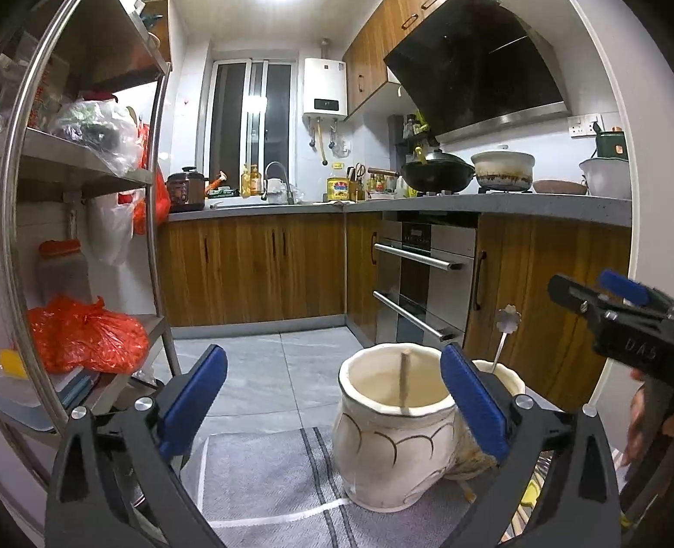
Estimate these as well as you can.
estimated depth of the spot at pixel [439, 295] - 30.8 inches
far object the spot at pixel [238, 202] vs the spot at pixel [467, 455] - the spot at pixel [238, 202]
deeper of the spot at pixel [455, 118] and the spot at pixel [324, 244] - the spot at pixel [324, 244]
depth at the spot at pixel [395, 250] - 37.8 inches
the spot at pixel [184, 301] observed depth - 55.7 inches
measured distance the spot at pixel [439, 295] to the spot at pixel [238, 202] - 65.2 inches
true distance the spot at pixel [324, 244] to the spot at pixel [467, 455] - 58.4 inches
